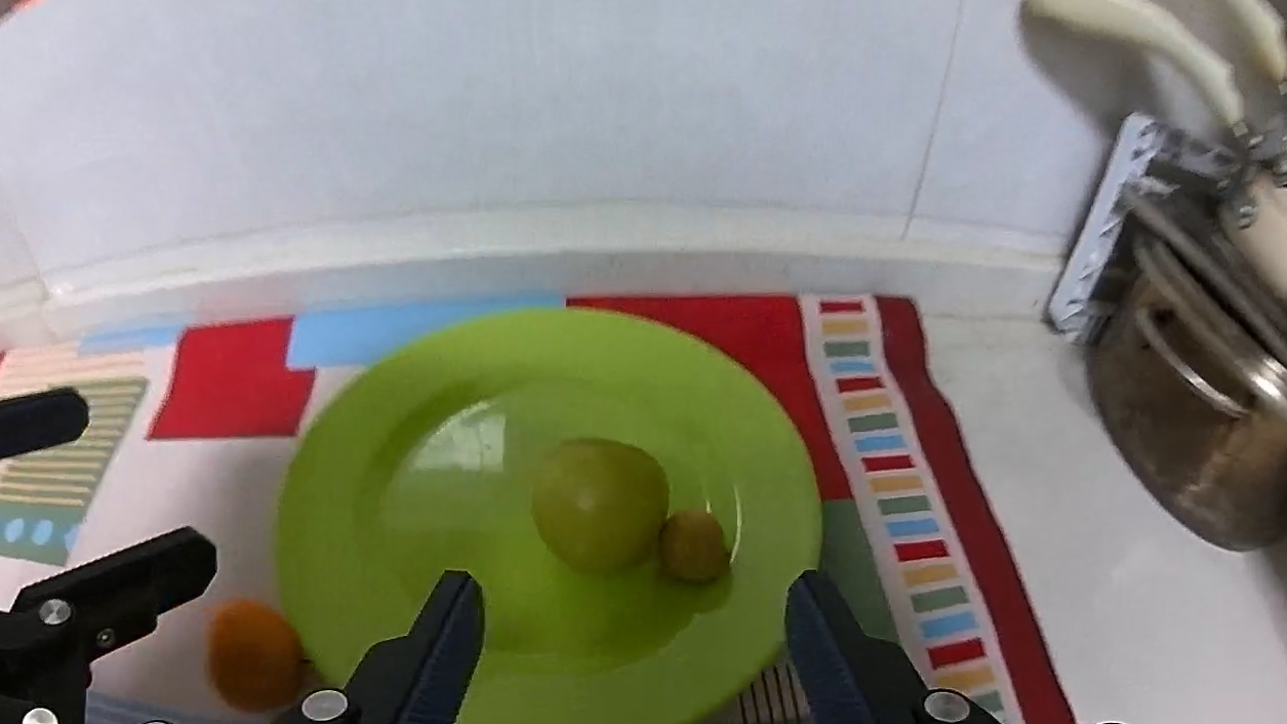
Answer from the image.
Question: For my lab report, what is the width of the large green fruit at (600,499)? Tell me briefly.
Answer: Close to 4.8 cm.

Question: what is distance of the round lime-green plate to the camera
Answer in a sentence.
Answer: I'd estimate 25.9 cm.

